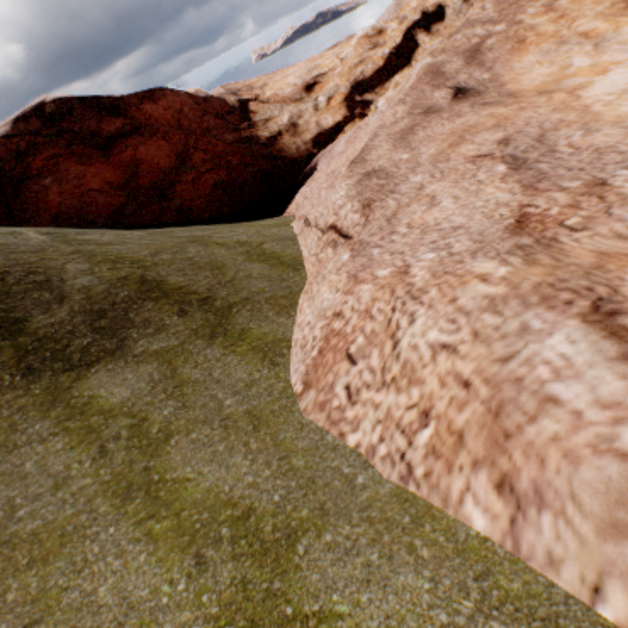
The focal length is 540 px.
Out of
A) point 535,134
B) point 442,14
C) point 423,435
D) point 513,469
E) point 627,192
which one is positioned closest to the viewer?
point 513,469

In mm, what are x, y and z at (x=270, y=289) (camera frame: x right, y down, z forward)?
(-1035, -633, 12681)

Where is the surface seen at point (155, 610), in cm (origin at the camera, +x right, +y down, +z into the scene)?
(-152, 276, 547)

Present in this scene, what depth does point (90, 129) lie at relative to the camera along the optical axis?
24.8 meters

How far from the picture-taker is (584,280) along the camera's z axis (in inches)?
259

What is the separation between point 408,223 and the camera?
10929mm

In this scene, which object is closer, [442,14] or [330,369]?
[330,369]

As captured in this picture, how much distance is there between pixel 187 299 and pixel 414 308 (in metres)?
6.22

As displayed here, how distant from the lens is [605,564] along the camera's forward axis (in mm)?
4515

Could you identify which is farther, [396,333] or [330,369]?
[330,369]

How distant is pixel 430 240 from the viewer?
9.55m

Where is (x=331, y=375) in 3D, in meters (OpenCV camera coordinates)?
(0.24, 0.87, 8.30)

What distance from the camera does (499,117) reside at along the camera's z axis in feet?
46.0

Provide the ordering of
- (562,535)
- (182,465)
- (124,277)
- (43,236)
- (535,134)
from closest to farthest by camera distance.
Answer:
(562,535), (182,465), (535,134), (124,277), (43,236)

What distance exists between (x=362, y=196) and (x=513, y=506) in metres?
9.33

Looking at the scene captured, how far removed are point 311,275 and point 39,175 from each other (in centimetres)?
1607

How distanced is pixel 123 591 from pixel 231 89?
49.4 meters

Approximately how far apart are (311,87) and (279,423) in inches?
1518

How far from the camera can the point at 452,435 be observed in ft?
20.2

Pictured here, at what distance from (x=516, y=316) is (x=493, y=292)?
58 cm

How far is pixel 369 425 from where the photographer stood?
729 centimetres

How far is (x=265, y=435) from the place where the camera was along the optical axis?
792cm

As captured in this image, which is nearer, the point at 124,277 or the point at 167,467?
the point at 167,467
